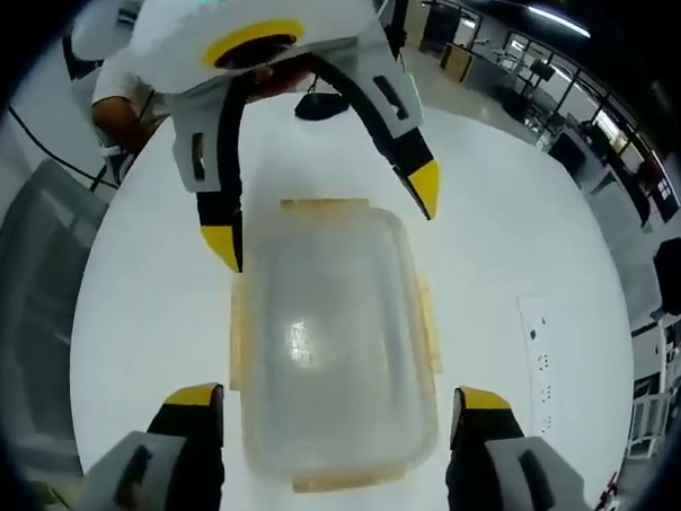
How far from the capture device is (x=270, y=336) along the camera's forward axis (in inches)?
7.24

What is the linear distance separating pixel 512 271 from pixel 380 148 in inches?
9.84

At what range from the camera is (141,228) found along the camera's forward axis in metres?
0.23

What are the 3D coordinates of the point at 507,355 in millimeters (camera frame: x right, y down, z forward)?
(185, 105, 195)

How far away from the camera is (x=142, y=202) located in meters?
0.24

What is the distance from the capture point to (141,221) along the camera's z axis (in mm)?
229

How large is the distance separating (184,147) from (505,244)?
354 millimetres

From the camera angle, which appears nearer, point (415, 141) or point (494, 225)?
point (415, 141)

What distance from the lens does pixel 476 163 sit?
354mm

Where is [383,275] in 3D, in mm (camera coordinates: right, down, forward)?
(41, 19, 224)

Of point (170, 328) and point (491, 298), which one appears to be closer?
point (170, 328)

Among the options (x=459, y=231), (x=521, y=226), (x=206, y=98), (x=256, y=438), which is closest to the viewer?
(x=206, y=98)

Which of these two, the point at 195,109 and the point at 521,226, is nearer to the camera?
the point at 195,109

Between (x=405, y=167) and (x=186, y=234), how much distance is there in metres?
0.23

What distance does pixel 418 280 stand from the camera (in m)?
0.23

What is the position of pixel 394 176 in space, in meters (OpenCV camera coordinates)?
(0.071, -0.105, 0.298)

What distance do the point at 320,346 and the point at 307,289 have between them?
53 mm

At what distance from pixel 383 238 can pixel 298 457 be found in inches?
8.79

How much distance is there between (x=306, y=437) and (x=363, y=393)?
0.06m

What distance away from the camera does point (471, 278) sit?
0.773 ft

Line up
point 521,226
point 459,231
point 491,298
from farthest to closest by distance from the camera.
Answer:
point 521,226
point 459,231
point 491,298

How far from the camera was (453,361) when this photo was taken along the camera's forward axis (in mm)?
190

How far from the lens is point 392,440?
0.491 feet
